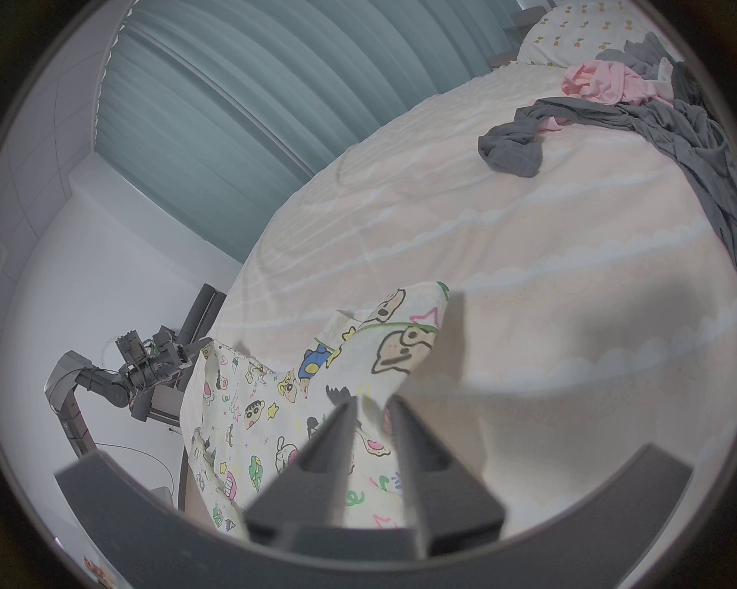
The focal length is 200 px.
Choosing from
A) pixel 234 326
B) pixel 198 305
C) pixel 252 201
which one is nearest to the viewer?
pixel 234 326

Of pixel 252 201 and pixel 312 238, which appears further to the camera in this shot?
pixel 252 201

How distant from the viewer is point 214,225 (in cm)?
170.9

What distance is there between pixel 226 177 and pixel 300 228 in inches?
56.52

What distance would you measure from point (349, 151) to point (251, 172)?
946 mm

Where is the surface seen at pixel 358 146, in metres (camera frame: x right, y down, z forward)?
(-0.048, -0.707, 0.810)

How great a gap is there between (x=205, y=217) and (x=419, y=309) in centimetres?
241.7

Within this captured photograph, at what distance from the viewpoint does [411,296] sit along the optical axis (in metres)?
0.126

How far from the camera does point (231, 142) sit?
3.378ft

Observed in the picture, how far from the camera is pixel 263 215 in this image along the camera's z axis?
1.606m

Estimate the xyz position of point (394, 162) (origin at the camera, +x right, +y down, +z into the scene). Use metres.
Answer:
(0.054, -0.282, 0.372)

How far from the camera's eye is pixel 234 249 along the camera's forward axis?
2.015 meters

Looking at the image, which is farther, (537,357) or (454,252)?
(454,252)

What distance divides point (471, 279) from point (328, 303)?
176 millimetres

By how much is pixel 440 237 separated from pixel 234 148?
1.714 meters

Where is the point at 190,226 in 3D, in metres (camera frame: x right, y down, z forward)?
(-2.010, -0.777, 1.708)

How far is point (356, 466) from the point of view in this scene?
4.71 inches

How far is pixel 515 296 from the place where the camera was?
0.120 m

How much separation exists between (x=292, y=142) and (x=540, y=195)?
58.14 inches

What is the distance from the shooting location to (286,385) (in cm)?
19.6

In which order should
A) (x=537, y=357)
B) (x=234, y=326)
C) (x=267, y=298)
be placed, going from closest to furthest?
(x=537, y=357) → (x=267, y=298) → (x=234, y=326)

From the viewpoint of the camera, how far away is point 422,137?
0.374 metres

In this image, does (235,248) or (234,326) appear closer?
(234,326)
